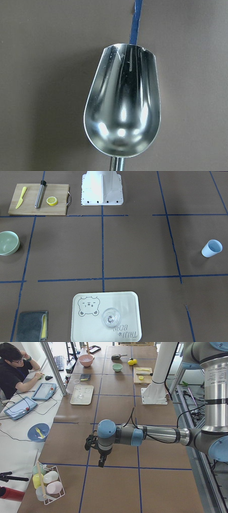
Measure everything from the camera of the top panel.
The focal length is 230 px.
Operator: Judging by the image, how wide do you think the shiny metal scoop at (122, 107) is in inches?
Robot: 3.8
Operator: How long would the shiny metal scoop at (122, 107) be if I held it up to a ruler in inches?
Robot: 5.8
Operator: depth of the shiny metal scoop at (122, 107)
Measure in inches.
Robot: 11.8
